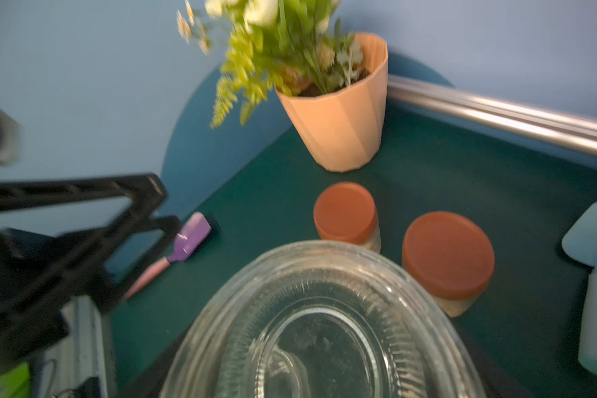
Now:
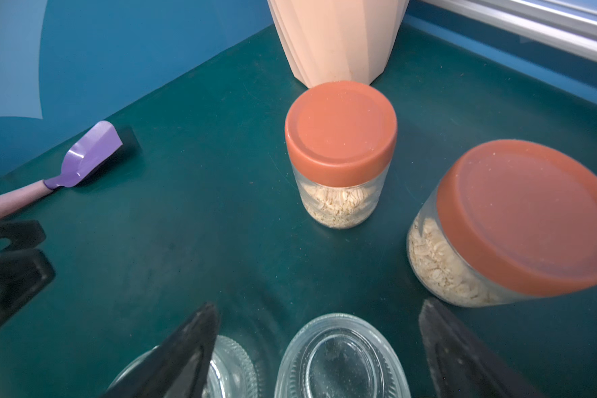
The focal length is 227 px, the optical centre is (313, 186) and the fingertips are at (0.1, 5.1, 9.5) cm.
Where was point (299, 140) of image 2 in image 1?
[321, 224]
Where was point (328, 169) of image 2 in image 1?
[340, 239]
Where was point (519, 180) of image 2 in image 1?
[440, 237]
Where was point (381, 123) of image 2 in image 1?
[365, 209]
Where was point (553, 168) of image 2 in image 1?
[458, 228]
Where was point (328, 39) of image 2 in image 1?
[334, 146]
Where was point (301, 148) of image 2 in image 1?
[322, 228]
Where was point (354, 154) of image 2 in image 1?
[353, 230]
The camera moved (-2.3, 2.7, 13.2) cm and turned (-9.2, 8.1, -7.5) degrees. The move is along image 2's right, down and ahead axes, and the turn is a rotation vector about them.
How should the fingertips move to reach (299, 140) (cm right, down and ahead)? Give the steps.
Same point in image 1: (321, 224)
Lens distortion: small, but non-square pixels can throw off triangulation
Depth by eye ≈ 15.6 cm
Right of the camera ≈ -1.0 cm
Down from the camera ≈ -2.9 cm
Offset = (right, down, depth) - fingertips = (-1.0, -2.9, 15.6) - (0.1, 5.1, 9.5) = (-1.1, -8.0, 6.1) cm
Between the fingers? no
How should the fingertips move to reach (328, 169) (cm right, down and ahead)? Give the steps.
Same point in image 1: (340, 239)
Lens distortion: small, but non-square pixels can throw off triangulation
Depth by eye ≈ 14.8 cm
Right of the camera = (x - centre x) · depth / focal length = (328 - 313) · 14.8 / 227 = 1.0 cm
Down from the camera = (y - centre y) · depth / focal length = (169 - 186) · 14.8 / 227 = -1.1 cm
Offset = (right, down, depth) - fingertips = (1.0, -1.1, 14.8) - (0.1, 5.1, 9.5) = (0.9, -6.2, 5.3) cm
Between the fingers? no
